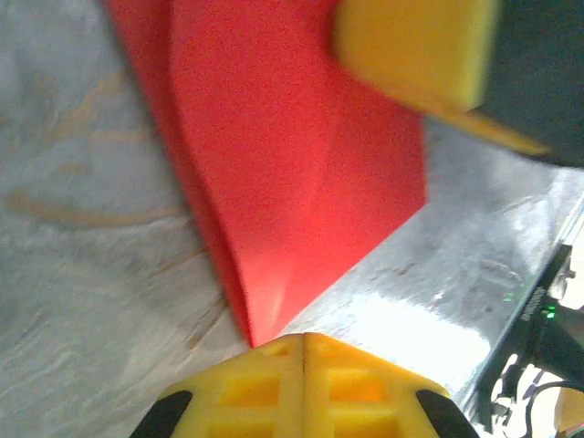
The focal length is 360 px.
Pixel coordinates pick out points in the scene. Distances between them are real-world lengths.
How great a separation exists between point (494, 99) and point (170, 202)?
73mm

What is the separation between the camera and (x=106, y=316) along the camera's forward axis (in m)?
0.073

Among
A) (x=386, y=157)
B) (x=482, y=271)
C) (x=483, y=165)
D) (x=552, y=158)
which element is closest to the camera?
(x=552, y=158)

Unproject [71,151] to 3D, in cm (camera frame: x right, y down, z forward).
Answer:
(-4.0, -1.2, 6.3)

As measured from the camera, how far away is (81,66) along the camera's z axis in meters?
0.061

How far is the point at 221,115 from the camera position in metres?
0.080

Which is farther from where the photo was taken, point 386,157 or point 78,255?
point 386,157

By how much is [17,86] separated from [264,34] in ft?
0.165

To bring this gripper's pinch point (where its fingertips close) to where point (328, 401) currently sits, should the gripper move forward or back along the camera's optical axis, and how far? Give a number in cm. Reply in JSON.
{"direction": "back", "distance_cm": 3.2}

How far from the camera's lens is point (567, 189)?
12.84 inches

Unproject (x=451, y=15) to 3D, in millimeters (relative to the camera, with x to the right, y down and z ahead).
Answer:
(32, -42, 73)

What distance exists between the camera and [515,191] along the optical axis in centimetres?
22.9

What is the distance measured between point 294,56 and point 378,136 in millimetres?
43

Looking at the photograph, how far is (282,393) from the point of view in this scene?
2.46 inches

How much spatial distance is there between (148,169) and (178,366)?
1.90 inches

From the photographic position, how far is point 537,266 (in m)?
0.314

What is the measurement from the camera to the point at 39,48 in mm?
57

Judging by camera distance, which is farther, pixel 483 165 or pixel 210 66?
pixel 483 165

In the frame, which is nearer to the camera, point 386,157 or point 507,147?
point 507,147

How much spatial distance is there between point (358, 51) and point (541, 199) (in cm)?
25.7

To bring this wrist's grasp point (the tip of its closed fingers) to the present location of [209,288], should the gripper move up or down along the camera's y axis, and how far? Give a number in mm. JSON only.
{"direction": "up", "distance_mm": 18}

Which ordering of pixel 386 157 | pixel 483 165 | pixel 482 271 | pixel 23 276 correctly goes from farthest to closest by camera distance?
pixel 482 271
pixel 483 165
pixel 386 157
pixel 23 276

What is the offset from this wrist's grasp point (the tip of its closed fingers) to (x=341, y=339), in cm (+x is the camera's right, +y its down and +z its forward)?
(1.5, 0.9, 3.9)

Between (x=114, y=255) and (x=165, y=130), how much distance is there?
0.089 feet

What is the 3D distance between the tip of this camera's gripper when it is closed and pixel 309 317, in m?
0.024

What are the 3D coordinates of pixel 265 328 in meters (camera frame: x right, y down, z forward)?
(-0.009, 0.031, 0.103)

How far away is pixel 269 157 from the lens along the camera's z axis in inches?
3.59
